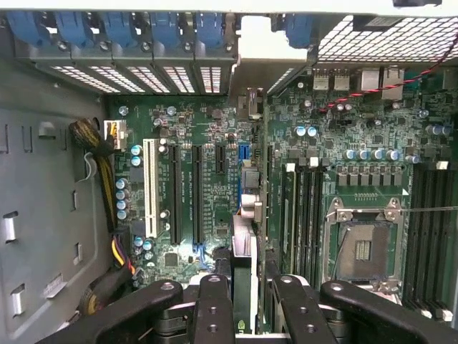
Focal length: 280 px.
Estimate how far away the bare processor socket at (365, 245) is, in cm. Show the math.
Physical span ≈ 5.6 cm
Opposite edges: (364, 280), (367, 224)
Apparent span = √((367 - 364)² + (280 - 224)²) = 56 px
Depth = focal length · physical span / apparent span = 280 · 5.6 / 56 = 28.0 cm
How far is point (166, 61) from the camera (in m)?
0.145
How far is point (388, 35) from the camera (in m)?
0.162
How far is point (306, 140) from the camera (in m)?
0.255
